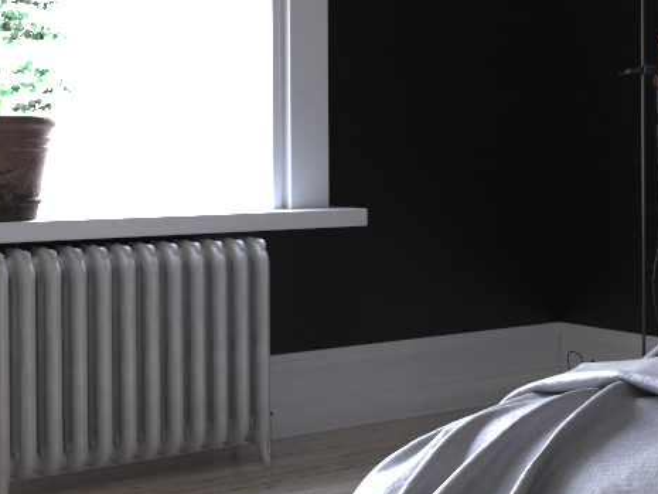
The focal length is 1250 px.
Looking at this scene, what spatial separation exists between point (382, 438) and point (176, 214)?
1.26 meters

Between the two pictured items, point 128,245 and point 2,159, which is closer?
point 2,159

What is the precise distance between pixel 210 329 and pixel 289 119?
0.89 m

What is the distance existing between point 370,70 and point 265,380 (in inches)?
56.4

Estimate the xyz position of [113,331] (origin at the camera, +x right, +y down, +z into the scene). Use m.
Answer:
(-0.73, 0.29, 4.34)

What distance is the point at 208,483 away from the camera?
172 inches

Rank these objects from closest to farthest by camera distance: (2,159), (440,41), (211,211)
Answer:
(2,159) → (211,211) → (440,41)

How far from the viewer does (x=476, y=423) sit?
240cm

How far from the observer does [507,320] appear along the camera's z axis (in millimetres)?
5710

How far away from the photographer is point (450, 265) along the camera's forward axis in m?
5.50

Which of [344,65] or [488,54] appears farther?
[488,54]

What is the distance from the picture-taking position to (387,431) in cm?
513

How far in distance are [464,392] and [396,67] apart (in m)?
1.46

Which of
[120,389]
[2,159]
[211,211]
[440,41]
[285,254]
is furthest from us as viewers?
[440,41]

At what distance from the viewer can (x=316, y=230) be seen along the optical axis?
510 centimetres

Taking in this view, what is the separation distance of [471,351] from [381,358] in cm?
50

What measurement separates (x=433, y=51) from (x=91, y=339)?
2.02 meters

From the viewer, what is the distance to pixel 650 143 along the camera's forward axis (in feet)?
17.6

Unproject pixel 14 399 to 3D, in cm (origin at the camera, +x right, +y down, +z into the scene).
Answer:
(-102, 49, 416)

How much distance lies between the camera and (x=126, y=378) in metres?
4.27

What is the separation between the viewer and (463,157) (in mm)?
5513

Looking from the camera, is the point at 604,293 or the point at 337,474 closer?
the point at 337,474

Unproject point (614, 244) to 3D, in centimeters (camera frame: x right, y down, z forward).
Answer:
(128, -1, 557)
